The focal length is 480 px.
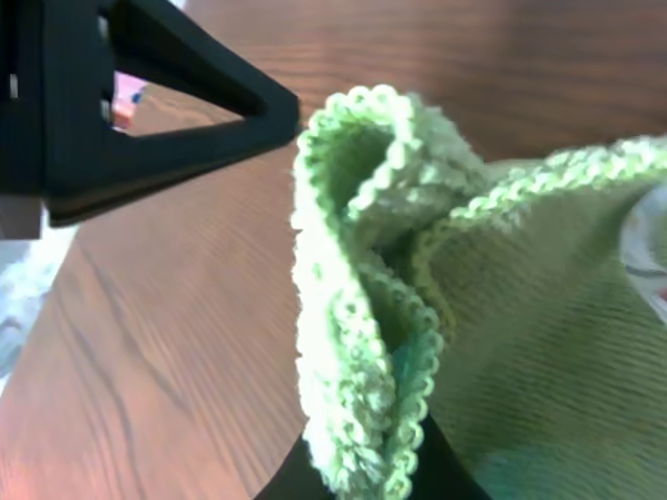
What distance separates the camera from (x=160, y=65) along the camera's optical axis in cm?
14.4

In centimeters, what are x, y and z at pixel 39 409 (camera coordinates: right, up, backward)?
(-30.8, -16.7, -52.1)

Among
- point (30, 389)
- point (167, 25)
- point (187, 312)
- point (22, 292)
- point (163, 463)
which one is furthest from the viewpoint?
point (22, 292)

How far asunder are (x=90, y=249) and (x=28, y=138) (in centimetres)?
51.9

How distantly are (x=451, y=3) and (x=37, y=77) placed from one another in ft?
0.721

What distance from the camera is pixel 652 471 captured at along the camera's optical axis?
12.8 centimetres

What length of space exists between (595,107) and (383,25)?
16.0 cm

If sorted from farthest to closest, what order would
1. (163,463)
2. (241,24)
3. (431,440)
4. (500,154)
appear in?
(241,24) > (163,463) > (500,154) > (431,440)

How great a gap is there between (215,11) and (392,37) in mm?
335

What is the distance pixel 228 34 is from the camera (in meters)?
0.483

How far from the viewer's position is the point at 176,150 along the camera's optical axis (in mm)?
127

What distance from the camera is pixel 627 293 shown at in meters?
0.139

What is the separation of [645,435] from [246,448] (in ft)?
0.640

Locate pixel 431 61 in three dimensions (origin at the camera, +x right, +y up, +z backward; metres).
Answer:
(0.053, 0.101, -0.253)

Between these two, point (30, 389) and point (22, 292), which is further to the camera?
point (22, 292)

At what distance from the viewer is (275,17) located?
414 millimetres

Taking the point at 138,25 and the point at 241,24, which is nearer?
the point at 138,25

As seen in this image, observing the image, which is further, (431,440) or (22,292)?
(22,292)

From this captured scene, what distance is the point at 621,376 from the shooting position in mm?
136

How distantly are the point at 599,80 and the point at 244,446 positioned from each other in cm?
24.3

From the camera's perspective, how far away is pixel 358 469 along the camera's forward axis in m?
0.066

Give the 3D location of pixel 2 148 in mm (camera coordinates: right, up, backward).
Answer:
(-67, 20, -100)

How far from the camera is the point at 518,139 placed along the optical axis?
0.648 ft
